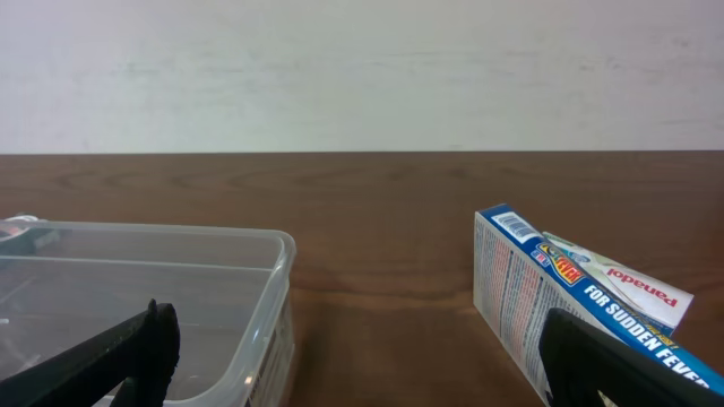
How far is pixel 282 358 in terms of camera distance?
9.81 inches

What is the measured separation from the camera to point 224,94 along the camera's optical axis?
0.586m

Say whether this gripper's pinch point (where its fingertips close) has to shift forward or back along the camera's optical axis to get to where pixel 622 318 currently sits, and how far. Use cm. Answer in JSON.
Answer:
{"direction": "forward", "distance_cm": 7.7}

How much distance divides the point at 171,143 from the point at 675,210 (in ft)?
2.446

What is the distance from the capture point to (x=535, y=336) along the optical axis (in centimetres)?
22.8

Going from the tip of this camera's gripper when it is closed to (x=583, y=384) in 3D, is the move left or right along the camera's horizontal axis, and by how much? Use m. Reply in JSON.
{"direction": "right", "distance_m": 0.050}

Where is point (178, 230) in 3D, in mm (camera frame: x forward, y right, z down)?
(265, -131, 20)

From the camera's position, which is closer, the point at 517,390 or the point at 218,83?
the point at 517,390

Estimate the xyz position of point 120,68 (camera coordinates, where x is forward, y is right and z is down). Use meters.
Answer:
(0.584, -0.382, -0.215)

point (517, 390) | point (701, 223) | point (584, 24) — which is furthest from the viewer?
point (584, 24)

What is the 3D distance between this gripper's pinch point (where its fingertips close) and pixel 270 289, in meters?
0.133

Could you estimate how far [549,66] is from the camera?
1.713ft

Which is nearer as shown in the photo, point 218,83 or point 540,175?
point 540,175

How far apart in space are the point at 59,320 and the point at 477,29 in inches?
22.91

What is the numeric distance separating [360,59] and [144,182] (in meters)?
0.373

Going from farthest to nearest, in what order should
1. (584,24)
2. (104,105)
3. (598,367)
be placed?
(104,105) > (584,24) > (598,367)

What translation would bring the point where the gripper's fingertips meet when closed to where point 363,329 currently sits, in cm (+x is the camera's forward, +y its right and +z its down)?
(20.8, 0.4, 7.1)

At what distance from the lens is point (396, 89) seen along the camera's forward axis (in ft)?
1.830

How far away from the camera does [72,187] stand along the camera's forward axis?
0.550 m

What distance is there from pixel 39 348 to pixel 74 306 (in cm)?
3.8

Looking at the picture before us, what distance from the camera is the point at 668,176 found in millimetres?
500

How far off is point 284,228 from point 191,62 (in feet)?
1.083

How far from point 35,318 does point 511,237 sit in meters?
0.406

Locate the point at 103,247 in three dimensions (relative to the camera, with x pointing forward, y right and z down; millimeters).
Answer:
(281, -197, 35)

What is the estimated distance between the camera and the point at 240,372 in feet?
0.568

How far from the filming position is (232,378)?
170 mm
